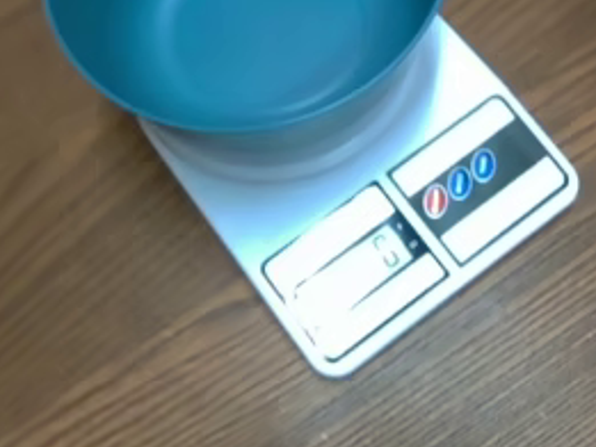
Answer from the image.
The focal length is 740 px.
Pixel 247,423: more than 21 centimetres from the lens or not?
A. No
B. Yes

B.

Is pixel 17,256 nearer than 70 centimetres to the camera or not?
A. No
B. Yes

B.

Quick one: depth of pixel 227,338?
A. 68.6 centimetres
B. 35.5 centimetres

B.

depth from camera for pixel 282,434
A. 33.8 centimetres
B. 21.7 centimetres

A.

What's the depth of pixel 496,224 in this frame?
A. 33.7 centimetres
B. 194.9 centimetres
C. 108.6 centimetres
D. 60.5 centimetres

A.

